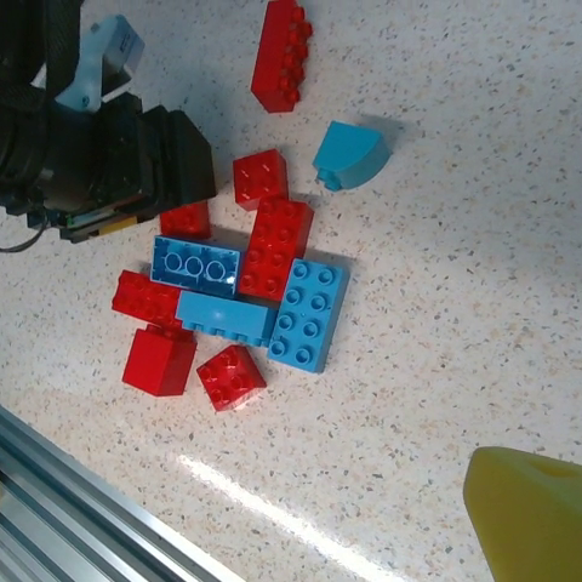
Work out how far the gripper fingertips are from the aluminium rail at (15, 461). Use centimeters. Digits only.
37.6
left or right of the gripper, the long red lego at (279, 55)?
right
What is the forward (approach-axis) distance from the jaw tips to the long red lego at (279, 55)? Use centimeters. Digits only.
27.5
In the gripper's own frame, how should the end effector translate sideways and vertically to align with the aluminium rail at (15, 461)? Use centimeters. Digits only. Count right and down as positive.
(-18.1, 23.5)
